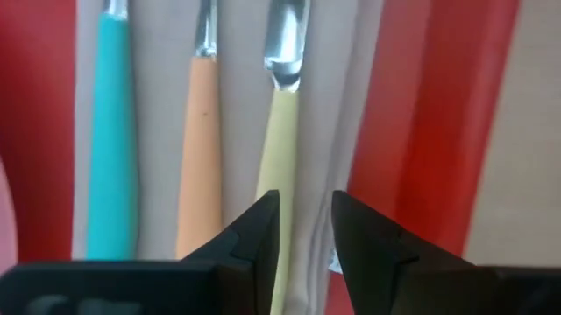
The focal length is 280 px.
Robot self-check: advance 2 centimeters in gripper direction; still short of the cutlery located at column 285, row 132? no
